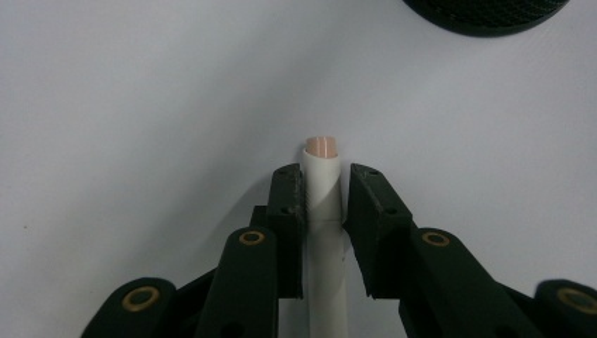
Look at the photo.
<question>Find the distance between the point at (x=365, y=241) and the camera. [centimetres]</question>
<answer>8.0</answer>
<question>What is the depth value of the white tabletop at (x=142, y=106)? [centimetres]</question>
<answer>11.9</answer>
<question>Could you estimate how far the point at (x=565, y=275) is from the camera? [centimetres]</question>
<answer>11.4</answer>
<question>Can you see whether the white stick at (x=321, y=211) or the point at (x=423, y=35) is farther from the camera?</question>
<answer>point at (x=423, y=35)</answer>
